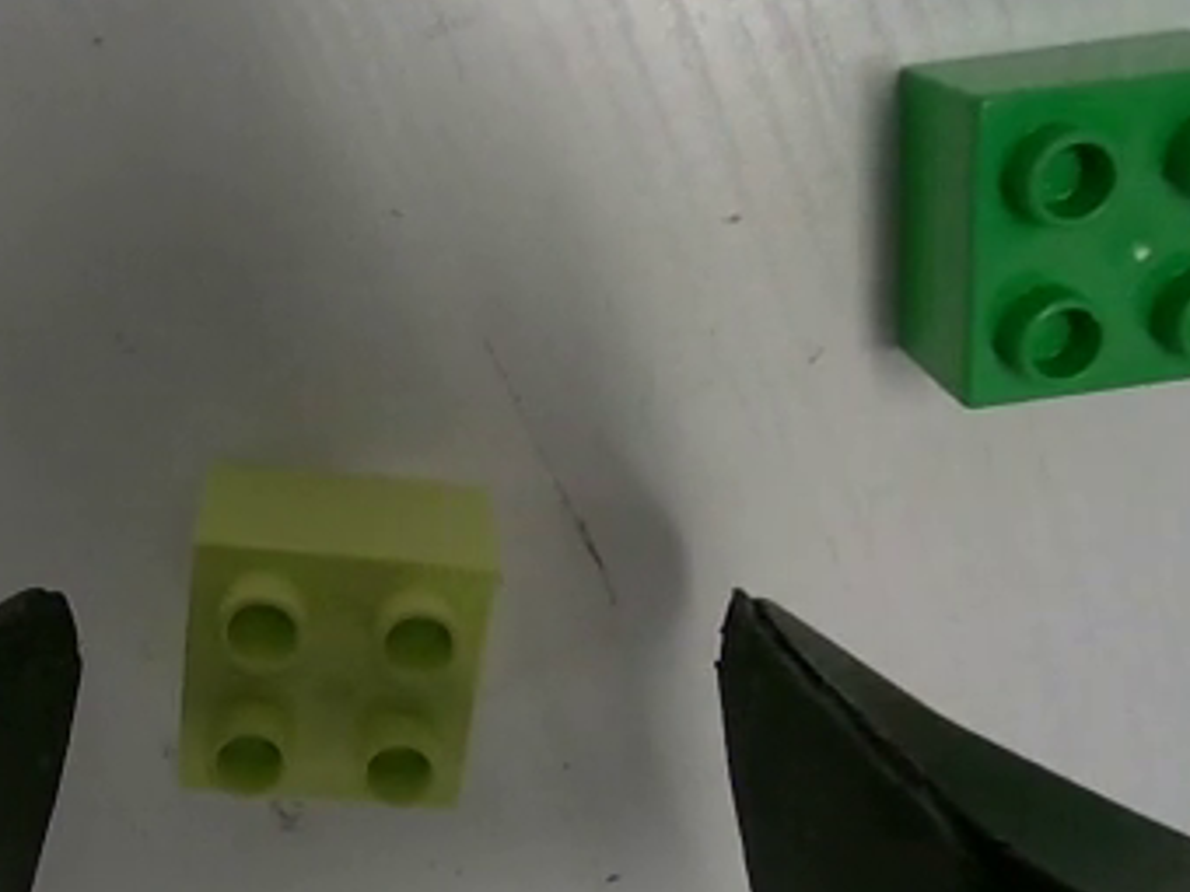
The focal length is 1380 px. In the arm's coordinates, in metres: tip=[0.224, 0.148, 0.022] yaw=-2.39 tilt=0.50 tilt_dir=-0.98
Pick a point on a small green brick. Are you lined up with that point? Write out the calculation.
Small green brick: pixel (1093, 187)
Going straight down, the gripper lands at: (394, 624)
Offset right in the picture ≈ 0.066 m
Offset up in the picture ≈ 0.048 m
Picture right, in the arm's axes = (cos(yaw), sin(yaw)) = (cos(-2.39), sin(-2.39)) = (-0.731, -0.683)
Picture up, in the arm's axes = (-sin(yaw), cos(yaw)) = (0.683, -0.731)
Move = offset right · picture right + offset up · picture up = 0.066 · (-0.731, -0.683) + 0.048 · (0.683, -0.731) = (-0.015, -0.080) m
New position = tip + move = (0.224, 0.148) + (-0.015, -0.080) = (0.209, 0.068) m
Distance to move = √((-0.015)² + (-0.080)²) = 0.081 m
Lined up (within 0.02 m)? 0.081 ≥ 0.02, so no
